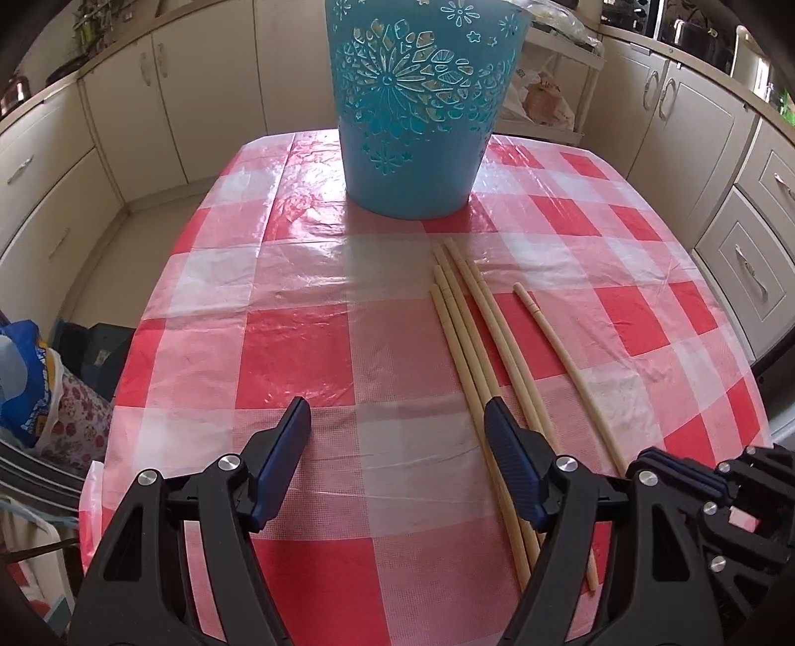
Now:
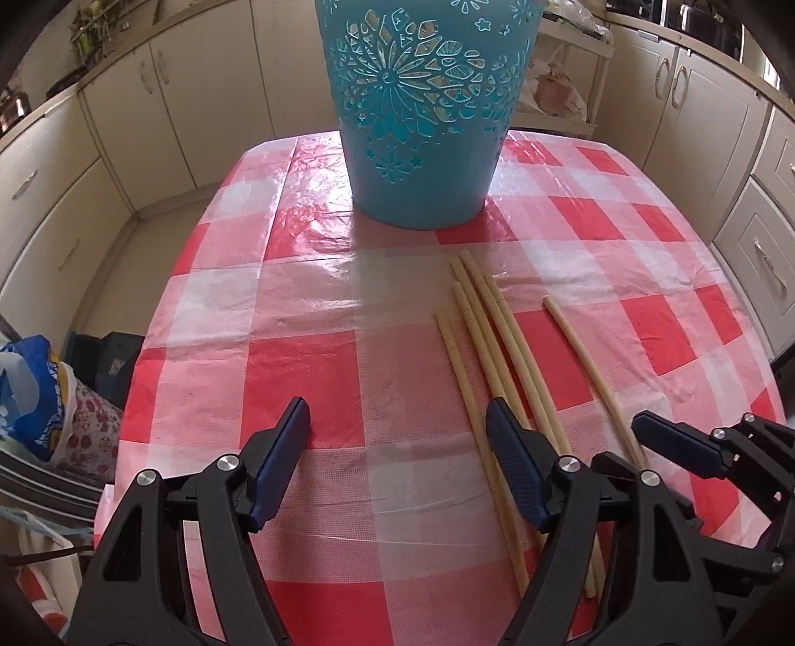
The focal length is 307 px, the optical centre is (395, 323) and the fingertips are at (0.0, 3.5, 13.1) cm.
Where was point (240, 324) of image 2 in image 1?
[239, 297]
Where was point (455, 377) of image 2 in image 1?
[440, 346]
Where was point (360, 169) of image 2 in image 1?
[355, 162]
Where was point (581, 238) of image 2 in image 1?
[559, 233]
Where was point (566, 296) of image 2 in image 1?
[542, 281]
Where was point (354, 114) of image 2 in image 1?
[353, 111]
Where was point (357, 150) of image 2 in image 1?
[354, 144]
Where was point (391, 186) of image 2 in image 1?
[383, 178]
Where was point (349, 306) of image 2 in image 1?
[341, 282]
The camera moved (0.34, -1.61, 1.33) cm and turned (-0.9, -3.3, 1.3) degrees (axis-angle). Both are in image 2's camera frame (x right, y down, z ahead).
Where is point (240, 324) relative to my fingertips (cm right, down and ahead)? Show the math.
In image 1: (239, 297)
Lens distortion: too large to triangulate
Depth by eye ≈ 15.0 cm
Right of the camera ≈ -8.3 cm
Down from the camera ≈ 0.1 cm
Offset = (right, down, depth) - fingertips = (-8.3, 0.1, 15.0) - (0.0, 3.5, 13.1) = (-8.3, -3.4, 1.9) cm
Is that point where the fingertips would close? no
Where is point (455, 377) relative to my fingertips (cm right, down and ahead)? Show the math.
In image 1: (440, 346)
Lens distortion: small
Corrected for the turn = (440, 346) rotated by (0.9, 3.3, -1.3) degrees = (459, 340)
Disparity in y = 340 - 377 = -37 px
Pixels from centre = 340 - 323 = 17 px
Depth = (focal length * move down - pixels from centre * move ahead) / disparity = (307 * (-1.61) - 17 * 1.33) / (-37) = (-494.27 - 22.61) / (-37) = -516.88 / (-37) = 14.0 cm
Right of the camera = (x - centre x) * depth / focal length = (455 - 395) * 14.0 / 307 = 2.7 cm
Down from the camera = (y - centre y) * depth / focal length = (377 - 323) * 14.0 / 307 = 2.5 cm
Offset = (right, down, depth) - fingertips = (2.7, 2.5, 14.0) - (0.0, 3.5, 13.1) = (2.7, -1.0, 0.9) cm
Is that point where the fingertips would close? maybe
